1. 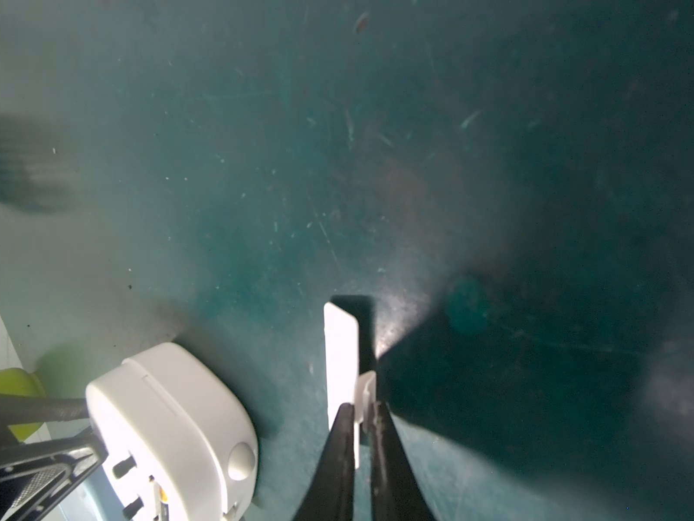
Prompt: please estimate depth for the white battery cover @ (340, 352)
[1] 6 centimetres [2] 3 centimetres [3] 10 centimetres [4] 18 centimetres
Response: 3

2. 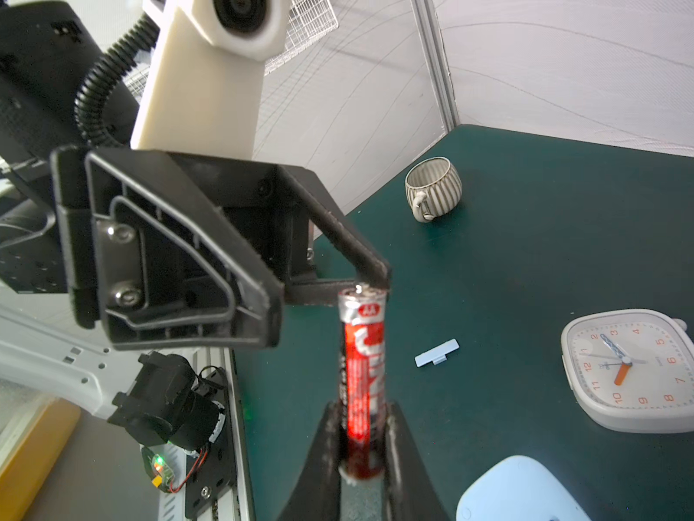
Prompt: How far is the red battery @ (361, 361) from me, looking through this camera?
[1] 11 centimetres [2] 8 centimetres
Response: 2

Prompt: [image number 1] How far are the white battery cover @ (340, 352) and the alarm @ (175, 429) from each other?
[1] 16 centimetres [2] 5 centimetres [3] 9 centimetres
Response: 3

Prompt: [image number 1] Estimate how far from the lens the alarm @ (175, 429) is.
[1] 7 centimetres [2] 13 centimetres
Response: 2

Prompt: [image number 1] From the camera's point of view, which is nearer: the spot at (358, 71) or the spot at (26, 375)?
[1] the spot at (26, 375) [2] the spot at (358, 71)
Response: 2

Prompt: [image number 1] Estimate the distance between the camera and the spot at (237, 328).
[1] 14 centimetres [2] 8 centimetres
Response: 1

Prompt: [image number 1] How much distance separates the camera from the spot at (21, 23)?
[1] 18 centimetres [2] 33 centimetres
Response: 1

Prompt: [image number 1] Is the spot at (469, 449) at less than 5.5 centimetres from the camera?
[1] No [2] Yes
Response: 1

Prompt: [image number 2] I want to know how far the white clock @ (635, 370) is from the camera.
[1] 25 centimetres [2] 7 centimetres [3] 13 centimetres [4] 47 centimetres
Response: 1

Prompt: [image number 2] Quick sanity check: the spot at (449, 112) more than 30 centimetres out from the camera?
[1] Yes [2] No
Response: 1

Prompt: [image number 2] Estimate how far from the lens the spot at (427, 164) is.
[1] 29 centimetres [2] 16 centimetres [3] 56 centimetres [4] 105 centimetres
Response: 3

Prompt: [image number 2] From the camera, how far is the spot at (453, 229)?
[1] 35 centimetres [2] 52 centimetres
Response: 2

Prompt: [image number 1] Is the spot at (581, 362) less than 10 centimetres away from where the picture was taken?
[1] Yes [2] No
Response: 1

